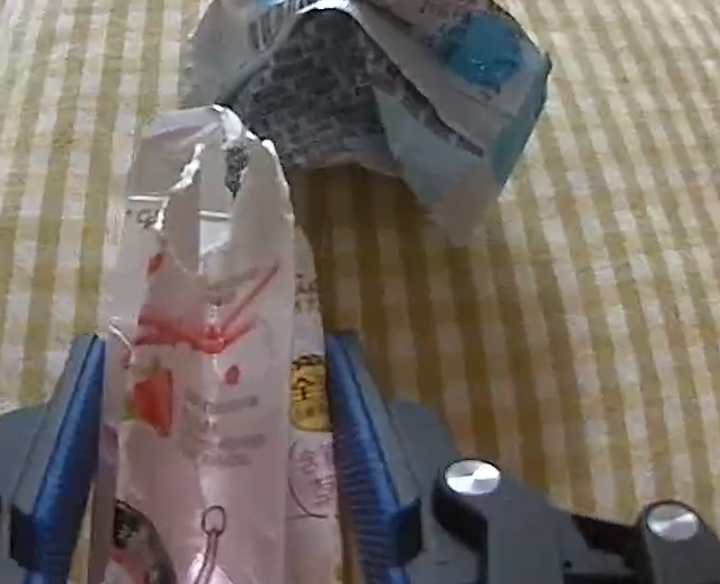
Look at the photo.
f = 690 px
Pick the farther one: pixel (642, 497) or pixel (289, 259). pixel (642, 497)
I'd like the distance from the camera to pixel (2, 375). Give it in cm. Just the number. 12.8
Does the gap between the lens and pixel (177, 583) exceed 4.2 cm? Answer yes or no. yes
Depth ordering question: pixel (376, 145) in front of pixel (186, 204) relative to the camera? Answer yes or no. no
